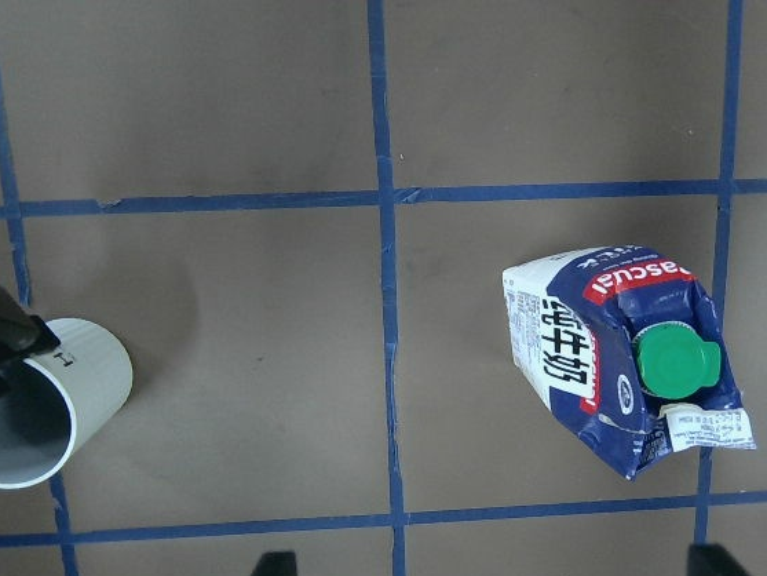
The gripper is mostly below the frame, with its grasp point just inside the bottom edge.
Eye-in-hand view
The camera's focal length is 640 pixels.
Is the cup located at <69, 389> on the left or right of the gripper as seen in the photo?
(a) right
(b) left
b
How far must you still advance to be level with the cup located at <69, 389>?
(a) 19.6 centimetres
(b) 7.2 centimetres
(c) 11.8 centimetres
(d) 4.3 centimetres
a
